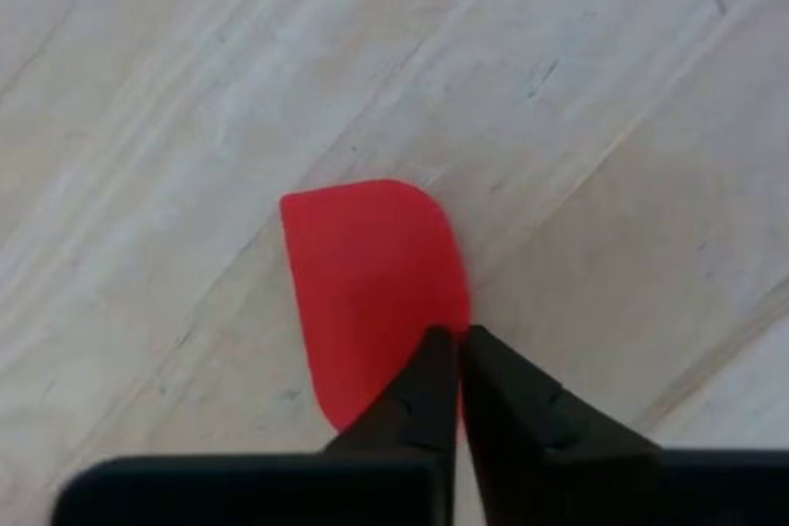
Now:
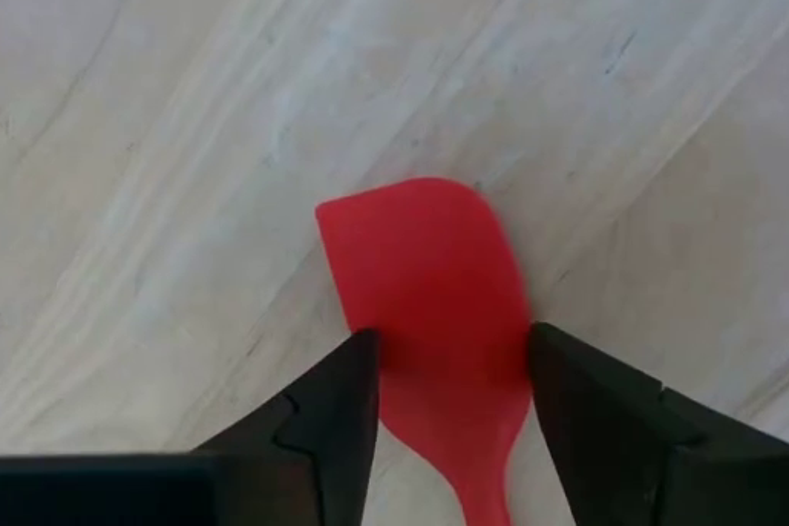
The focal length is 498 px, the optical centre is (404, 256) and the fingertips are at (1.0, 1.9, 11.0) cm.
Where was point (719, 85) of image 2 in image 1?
[631, 115]
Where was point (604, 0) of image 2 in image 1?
[531, 30]
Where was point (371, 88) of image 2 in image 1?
[313, 93]
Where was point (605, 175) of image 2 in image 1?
[529, 189]
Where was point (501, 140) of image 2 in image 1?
[435, 150]
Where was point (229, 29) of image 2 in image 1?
[183, 28]
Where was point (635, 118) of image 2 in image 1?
[556, 139]
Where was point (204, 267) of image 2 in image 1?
[142, 255]
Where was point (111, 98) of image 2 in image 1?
[59, 86]
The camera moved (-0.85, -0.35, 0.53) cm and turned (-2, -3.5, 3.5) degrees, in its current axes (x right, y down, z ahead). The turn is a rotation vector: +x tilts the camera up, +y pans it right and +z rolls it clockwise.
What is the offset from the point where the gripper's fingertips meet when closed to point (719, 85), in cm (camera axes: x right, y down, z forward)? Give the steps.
In image 1: (631, 115)
Lens distortion: small
Without the rotation = (631, 115) rotated by (2, 3.5, -3.5) degrees = (662, 76)
Shift in x = 662 - 719 = -57 px
Pixels from centre = 662 - 404 = 258 px
Depth = (focal length * move right - pixels from centre * move ahead) / shift = (498 * (-0.85) - 258 * 0.53) / (-57) = (-423.3 - 136.74) / (-57) = -560.04 / (-57) = 9.8 cm
Right of the camera = (x - centre x) * depth / focal length = (719 - 404) * 9.8 / 498 = 6.2 cm
Down from the camera = (y - centre y) * depth / focal length = (85 - 256) * 9.8 / 498 = -3.4 cm
From the fingertips = (right, down, depth) - fingertips = (6.2, -3.4, 9.8) - (1.0, 1.9, 11.0) = (5.2, -5.3, -1.2) cm
Between the fingers? no
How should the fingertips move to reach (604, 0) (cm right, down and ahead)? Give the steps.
In image 1: (531, 30)
Lens distortion: small
Without the rotation = (531, 30) rotated by (2, 3.5, -3.5) degrees = (551, -4)
Shift in x = 551 - 604 = -53 px
Pixels from centre = 551 - 404 = 147 px
Depth = (focal length * move right - pixels from centre * move ahead) / shift = (498 * (-0.85) - 147 * 0.53) / (-53) = (-423.3 - 77.91) / (-53) = -501.21 / (-53) = 9.5 cm
Right of the camera = (x - centre x) * depth / focal length = (604 - 404) * 9.5 / 498 = 3.8 cm
Down from the camera = (y - centre y) * depth / focal length = (0 - 256) * 9.5 / 498 = -4.9 cm
From the fingertips = (right, down, depth) - fingertips = (3.8, -4.9, 9.5) - (1.0, 1.9, 11.0) = (2.8, -6.8, -1.5) cm
Between the fingers? no
